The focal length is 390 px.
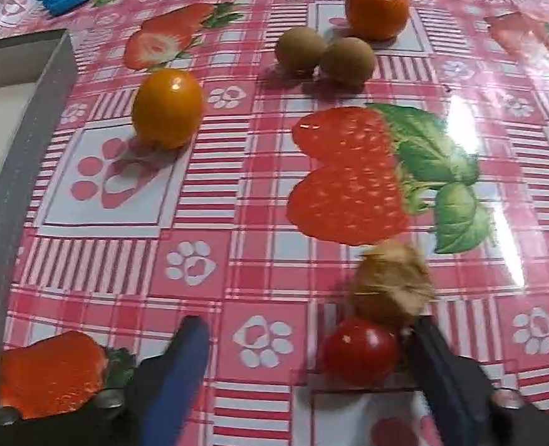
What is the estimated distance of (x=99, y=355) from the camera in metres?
0.127

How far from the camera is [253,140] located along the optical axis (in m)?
0.173

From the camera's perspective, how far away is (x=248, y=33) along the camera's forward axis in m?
0.225

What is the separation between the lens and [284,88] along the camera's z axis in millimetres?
191

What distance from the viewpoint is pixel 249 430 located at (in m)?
0.110

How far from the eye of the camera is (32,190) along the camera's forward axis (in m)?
0.171

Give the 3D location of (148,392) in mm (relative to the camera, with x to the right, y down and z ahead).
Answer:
(-29, 38, 78)

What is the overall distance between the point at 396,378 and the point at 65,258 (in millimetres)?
140

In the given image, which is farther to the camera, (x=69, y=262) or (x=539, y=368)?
(x=69, y=262)

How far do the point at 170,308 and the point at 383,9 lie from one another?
0.190 m

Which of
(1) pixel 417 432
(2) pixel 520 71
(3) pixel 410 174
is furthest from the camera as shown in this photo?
(2) pixel 520 71

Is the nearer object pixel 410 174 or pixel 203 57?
pixel 410 174

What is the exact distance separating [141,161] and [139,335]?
83 millimetres

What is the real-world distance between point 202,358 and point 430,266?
85 millimetres

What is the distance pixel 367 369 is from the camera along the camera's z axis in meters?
0.103

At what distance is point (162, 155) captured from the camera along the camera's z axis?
0.574 feet

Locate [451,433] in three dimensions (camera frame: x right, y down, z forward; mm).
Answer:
(38, 47, 70)

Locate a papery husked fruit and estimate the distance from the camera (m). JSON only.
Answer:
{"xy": [392, 285], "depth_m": 0.106}

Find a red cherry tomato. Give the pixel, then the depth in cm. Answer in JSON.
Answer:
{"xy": [360, 351], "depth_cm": 10.3}
